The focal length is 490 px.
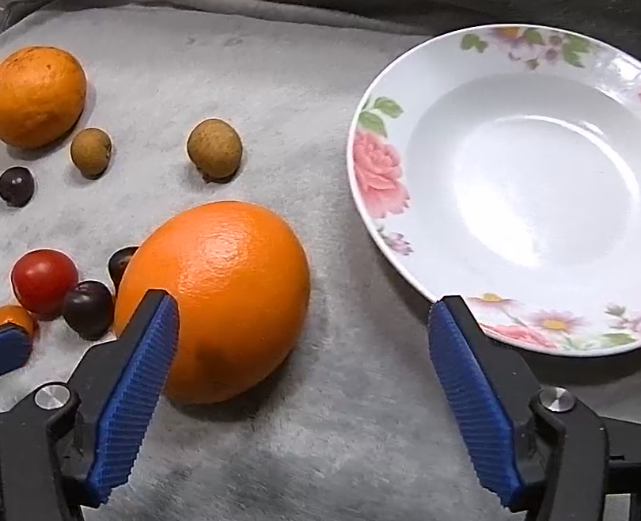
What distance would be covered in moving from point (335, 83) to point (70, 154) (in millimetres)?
157

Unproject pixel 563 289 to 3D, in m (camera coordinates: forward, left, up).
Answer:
(0.176, -0.095, -0.014)

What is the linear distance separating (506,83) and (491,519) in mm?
202

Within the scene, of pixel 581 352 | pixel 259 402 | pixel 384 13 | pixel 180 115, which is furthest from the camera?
pixel 384 13

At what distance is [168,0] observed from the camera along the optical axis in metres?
0.336

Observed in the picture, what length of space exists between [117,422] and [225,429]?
102 millimetres

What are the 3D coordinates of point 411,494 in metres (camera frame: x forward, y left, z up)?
(0.154, -0.031, -0.082)

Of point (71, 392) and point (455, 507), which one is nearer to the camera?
point (71, 392)

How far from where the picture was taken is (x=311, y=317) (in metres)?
0.196

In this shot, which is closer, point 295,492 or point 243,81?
point 295,492

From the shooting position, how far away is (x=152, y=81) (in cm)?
28.5

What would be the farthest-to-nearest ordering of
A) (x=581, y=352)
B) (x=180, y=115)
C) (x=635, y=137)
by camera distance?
(x=180, y=115) > (x=635, y=137) > (x=581, y=352)

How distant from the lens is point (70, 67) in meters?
0.256

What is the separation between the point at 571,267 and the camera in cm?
18.3

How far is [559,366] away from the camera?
6.68 inches

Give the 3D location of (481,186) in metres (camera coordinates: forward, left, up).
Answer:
(0.211, -0.073, 0.032)

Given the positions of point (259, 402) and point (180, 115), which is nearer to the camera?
point (259, 402)

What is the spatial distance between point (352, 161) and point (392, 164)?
0.81 inches

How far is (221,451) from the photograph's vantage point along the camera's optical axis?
0.554 feet

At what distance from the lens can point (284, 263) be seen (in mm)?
159

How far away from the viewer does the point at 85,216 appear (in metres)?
0.237

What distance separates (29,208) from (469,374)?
0.834 feet

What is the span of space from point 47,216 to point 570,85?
293mm
